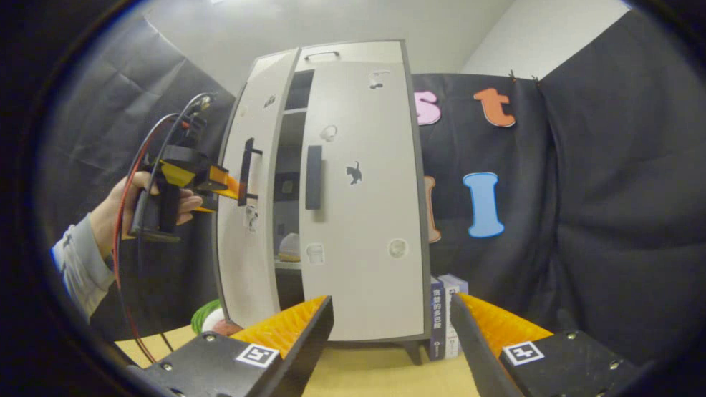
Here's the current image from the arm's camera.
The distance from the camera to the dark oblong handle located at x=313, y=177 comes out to 51.2 cm.
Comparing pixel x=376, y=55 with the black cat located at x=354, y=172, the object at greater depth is pixel x=376, y=55.
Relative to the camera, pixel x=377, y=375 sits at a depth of 40.0 cm.
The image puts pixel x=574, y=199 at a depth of 66.3 cm.
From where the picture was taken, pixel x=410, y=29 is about 154.5 cm away.
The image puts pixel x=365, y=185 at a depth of 51.4 cm.
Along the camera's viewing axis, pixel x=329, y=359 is 49.5 cm out.
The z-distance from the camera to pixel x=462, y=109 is 95.8 cm.
